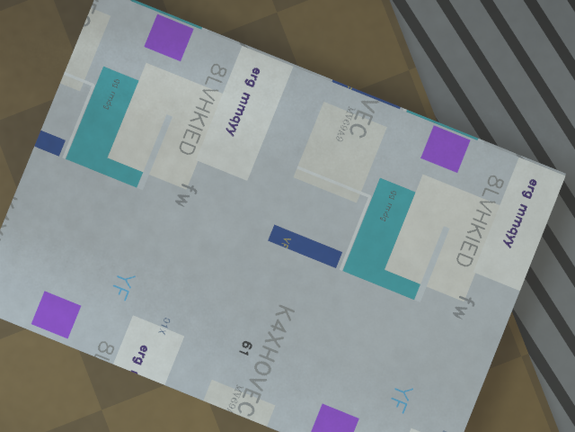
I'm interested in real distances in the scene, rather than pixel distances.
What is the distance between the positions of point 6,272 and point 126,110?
7.4cm

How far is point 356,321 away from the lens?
444mm

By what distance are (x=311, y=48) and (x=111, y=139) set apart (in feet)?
0.28

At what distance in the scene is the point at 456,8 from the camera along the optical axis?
18.72 inches

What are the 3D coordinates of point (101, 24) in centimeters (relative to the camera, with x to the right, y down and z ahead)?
(-6.8, -7.0, 44.7)

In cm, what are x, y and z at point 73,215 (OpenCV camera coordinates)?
(-7.8, 0.0, 44.5)

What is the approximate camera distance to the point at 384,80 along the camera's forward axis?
47.3 cm

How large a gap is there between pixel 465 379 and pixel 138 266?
0.13 meters

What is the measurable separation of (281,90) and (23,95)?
0.340ft

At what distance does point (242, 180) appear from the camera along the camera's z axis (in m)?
0.45

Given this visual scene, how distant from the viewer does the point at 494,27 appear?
0.47m

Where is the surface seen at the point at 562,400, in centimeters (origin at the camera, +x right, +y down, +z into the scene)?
(10.7, 7.2, 47.1)

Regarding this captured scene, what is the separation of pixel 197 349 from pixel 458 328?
3.77 inches

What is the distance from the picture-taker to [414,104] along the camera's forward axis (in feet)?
1.55

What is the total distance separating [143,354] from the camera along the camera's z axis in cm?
44.4

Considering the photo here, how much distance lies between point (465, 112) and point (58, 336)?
177mm

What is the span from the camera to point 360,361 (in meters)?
0.44

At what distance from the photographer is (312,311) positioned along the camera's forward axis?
0.44 metres
